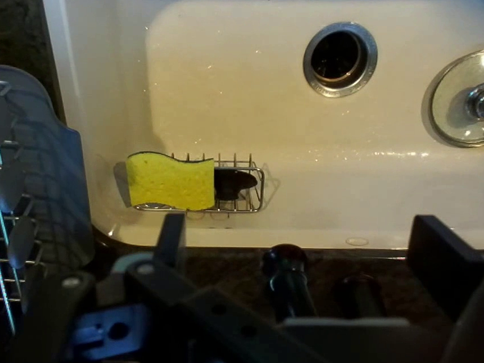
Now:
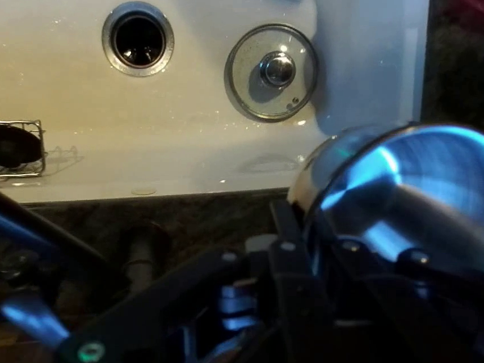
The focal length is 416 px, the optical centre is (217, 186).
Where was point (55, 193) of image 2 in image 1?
[278, 239]
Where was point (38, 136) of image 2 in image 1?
[260, 180]
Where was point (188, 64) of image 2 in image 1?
[387, 87]
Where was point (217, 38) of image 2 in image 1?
[424, 61]
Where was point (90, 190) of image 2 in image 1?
[309, 237]
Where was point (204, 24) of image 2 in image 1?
[414, 47]
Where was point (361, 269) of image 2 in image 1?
on the gripper
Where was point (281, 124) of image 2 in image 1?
[473, 150]
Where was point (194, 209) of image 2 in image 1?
[408, 267]
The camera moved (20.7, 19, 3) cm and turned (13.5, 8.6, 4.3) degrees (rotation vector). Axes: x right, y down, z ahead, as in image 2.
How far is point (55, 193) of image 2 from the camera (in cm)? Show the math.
Match in image 1: (278, 239)
Lens distortion: small
Without the rotation = (278, 239) rotated by (-13.5, -8.6, -4.3) degrees = (224, 340)
Shift in x = 224 − 55 = 169 px
Pixels from centre = 224 − 217 = 7 px
Depth = (focal length × move right − pixels from centre × move ahead) / shift = (416 × 20.7 − 7 × 3) / 169 = (8611.2 − 21) / 169 = 8590.2 / 169 = 50.8 cm
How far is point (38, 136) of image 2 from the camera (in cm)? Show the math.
Match in image 1: (260, 180)
Lens distortion: small
Without the rotation = (260, 180) rotated by (-13.5, -8.6, -4.3) degrees = (201, 279)
Shift in x = 201 − 38 = 163 px
Pixels from centre = 201 − 217 = -16 px
Depth = (focal length × move right − pixels from centre × move ahead) / shift = (416 × 20.7 − (-16) × 3) / 163 = (8611.2 − (-48)) / 163 = 8659.2 / 163 = 53.1 cm
